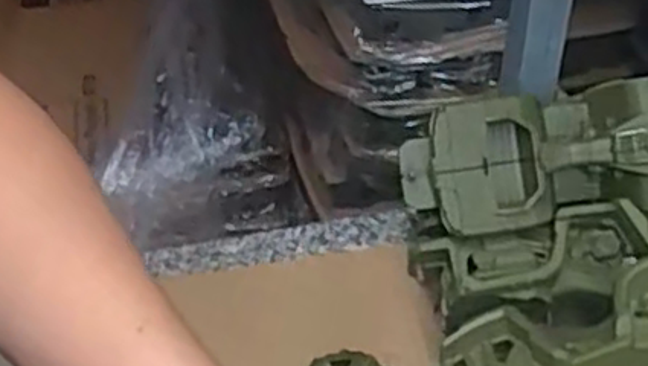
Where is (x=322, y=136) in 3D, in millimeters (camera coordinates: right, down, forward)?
(-2, -69, 1409)

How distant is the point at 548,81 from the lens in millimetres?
648

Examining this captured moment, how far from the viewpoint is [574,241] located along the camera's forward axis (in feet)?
1.90

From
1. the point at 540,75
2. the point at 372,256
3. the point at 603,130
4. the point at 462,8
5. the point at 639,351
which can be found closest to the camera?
the point at 639,351

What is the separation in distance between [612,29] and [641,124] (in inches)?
27.78

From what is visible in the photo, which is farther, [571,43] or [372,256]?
[571,43]

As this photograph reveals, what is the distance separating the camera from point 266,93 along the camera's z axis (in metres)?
1.50

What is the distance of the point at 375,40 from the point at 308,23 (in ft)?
0.59

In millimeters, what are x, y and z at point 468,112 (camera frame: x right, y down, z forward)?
(84, -41, 546)

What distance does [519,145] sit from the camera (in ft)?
1.88

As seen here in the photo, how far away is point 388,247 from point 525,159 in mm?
187

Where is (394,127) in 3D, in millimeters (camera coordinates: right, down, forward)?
(91, -73, 1237)

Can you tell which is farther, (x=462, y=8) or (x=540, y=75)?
(x=462, y=8)

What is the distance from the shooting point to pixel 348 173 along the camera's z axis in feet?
4.58

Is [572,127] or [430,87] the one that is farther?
[430,87]

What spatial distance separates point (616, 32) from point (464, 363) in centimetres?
79.6

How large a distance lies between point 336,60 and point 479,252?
70.7 centimetres

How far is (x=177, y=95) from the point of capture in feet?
4.92

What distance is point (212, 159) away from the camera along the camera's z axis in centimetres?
146.0

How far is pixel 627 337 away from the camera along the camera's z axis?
0.50 meters

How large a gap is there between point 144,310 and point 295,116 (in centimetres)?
115.7

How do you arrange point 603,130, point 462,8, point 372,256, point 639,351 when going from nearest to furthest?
point 639,351 < point 603,130 < point 372,256 < point 462,8

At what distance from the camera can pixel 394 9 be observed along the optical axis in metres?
1.15
